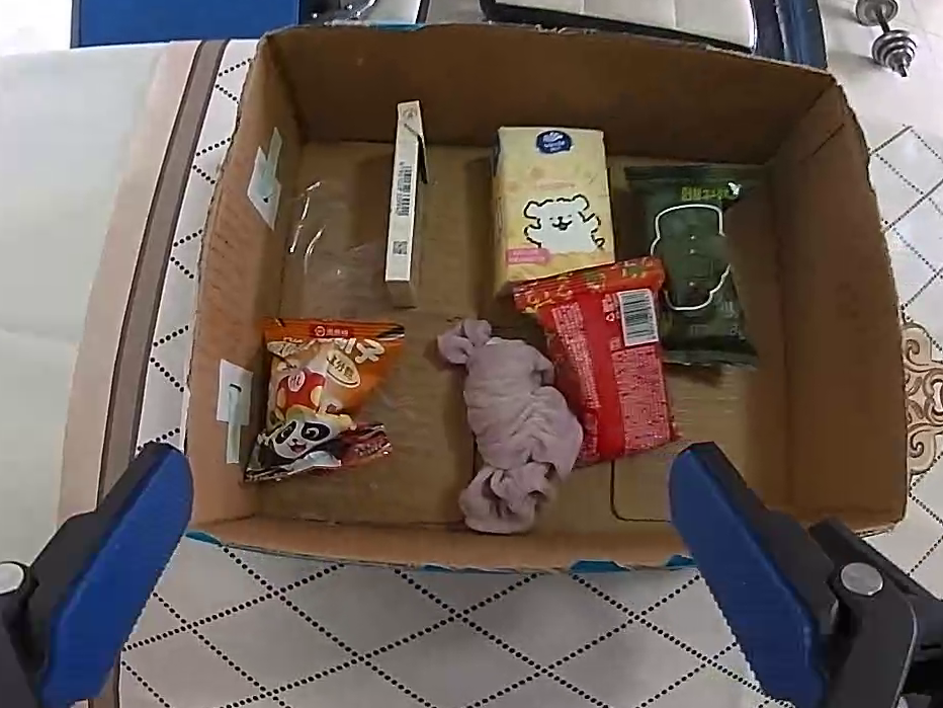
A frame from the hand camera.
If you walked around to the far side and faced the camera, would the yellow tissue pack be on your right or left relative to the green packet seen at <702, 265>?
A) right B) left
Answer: A)
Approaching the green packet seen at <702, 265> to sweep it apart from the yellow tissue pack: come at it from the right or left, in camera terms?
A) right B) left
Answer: B)
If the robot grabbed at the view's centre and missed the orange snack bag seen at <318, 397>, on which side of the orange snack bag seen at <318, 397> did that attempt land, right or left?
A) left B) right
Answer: B)
